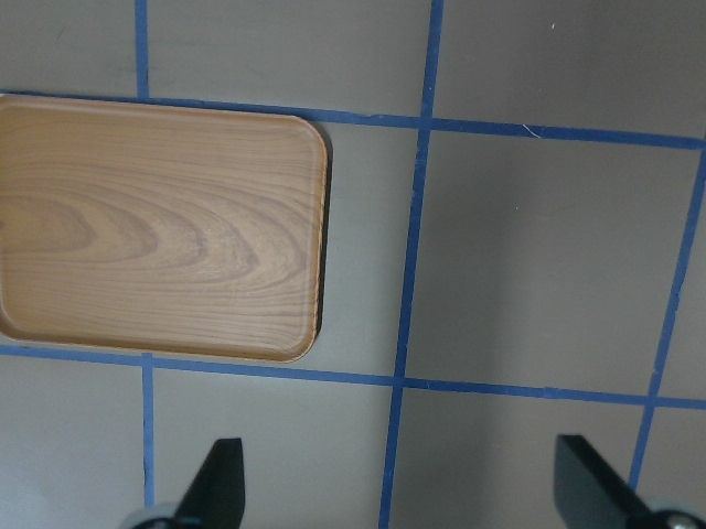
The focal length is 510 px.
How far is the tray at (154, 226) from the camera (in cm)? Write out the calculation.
Real size ≈ 22.6 cm
Edges: (148, 350), (168, 107)
Size in the image = √((168 − 148)² + (350 − 107)²) = 244 px
Depth = focal length × real size / size in the image = 510 × 22.6 / 244 = 47.2 cm
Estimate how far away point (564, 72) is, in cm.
42.7
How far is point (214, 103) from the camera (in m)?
0.440
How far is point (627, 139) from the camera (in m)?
0.437
